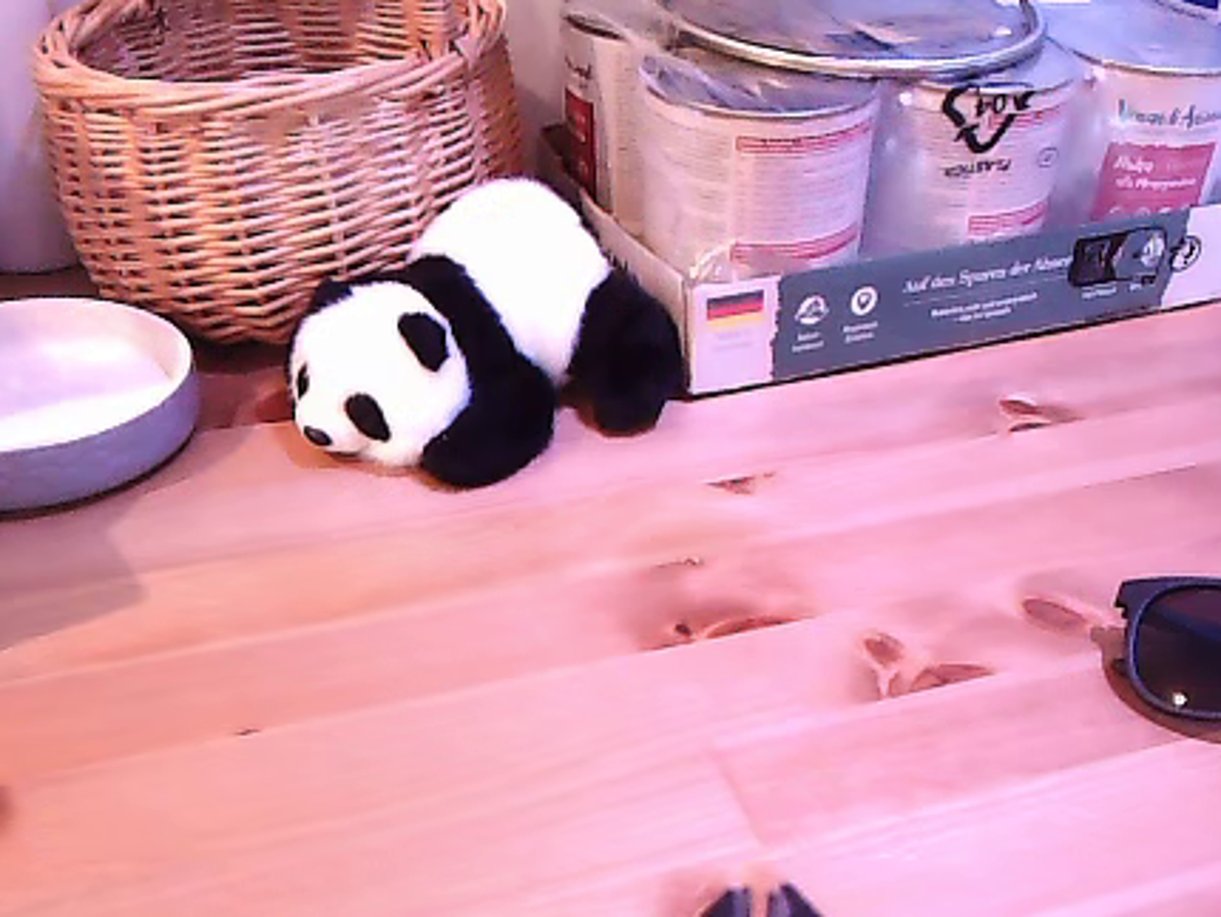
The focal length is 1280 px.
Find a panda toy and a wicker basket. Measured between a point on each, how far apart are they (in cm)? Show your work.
Panda toy: pixel (433, 364), depth ≈ 48.6 cm
Wicker basket: pixel (262, 120), depth ≈ 49.3 cm
Offset in the image plane ≈ 11.5 cm
Depth offset = 49.3 − 48.6 = 0.7 cm
Distance = √(offset in the image plane² + depth offset²) = √(11.5² + 0.7²) = 11.5 cm
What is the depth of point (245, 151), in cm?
50.0
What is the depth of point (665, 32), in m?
0.555
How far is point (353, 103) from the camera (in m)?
0.507
